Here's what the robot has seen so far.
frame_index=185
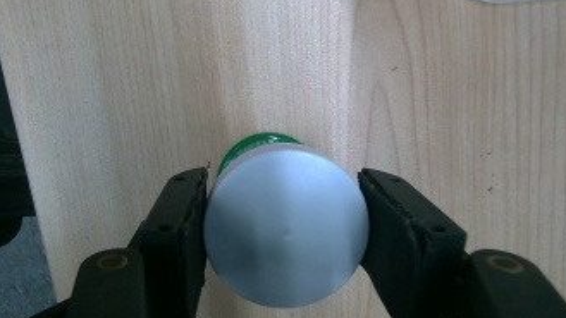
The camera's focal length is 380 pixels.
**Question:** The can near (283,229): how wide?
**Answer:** 4.0 cm

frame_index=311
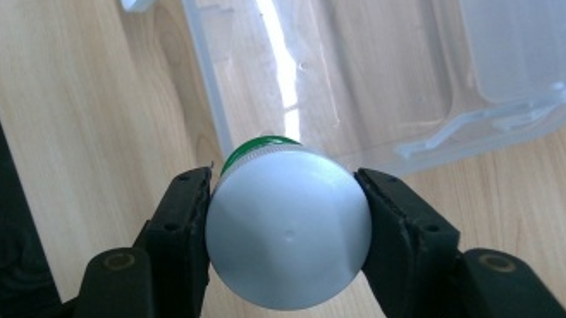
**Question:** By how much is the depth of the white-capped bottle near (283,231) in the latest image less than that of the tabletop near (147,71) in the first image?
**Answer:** 4.5 cm

